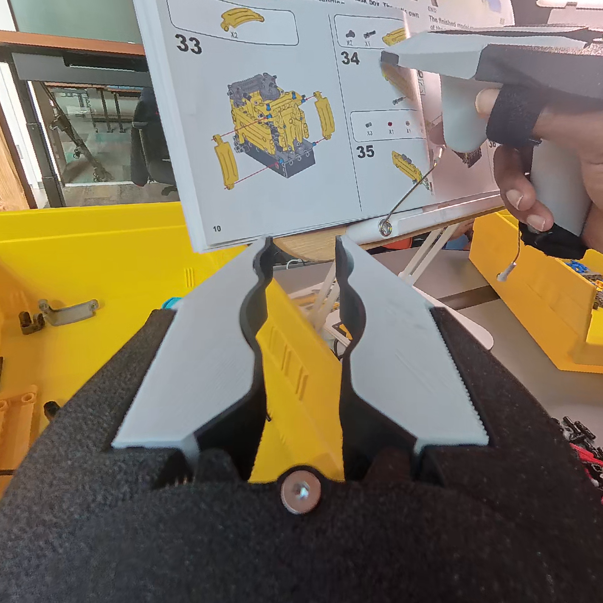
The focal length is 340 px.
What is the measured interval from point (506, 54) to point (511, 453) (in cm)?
17.3

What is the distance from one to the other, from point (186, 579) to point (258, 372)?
0.04 m

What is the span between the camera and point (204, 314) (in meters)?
0.09

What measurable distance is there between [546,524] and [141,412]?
0.236 ft

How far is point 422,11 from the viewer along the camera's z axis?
245 mm

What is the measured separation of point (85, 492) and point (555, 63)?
0.21 m

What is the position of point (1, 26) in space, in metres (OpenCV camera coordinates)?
(-2.209, -2.035, 2.431)

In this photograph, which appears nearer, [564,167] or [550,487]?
[550,487]

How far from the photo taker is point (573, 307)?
318 millimetres

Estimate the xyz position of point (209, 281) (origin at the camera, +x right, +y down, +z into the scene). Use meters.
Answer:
(-0.028, -0.007, 0.106)

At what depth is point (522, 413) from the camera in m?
0.07

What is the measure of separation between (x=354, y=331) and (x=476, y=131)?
0.530ft

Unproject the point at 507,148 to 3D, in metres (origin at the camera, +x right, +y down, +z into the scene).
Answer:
(0.132, -0.099, 0.208)

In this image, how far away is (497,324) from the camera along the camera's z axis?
41.6 cm

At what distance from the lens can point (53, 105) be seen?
292.1 cm

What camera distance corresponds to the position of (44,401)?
0.894 ft

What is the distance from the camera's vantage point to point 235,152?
17.5cm

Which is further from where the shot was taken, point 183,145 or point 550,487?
point 183,145

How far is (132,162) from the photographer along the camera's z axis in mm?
2238

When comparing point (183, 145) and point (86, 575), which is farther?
point (183, 145)

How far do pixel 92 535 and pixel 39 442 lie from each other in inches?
0.97
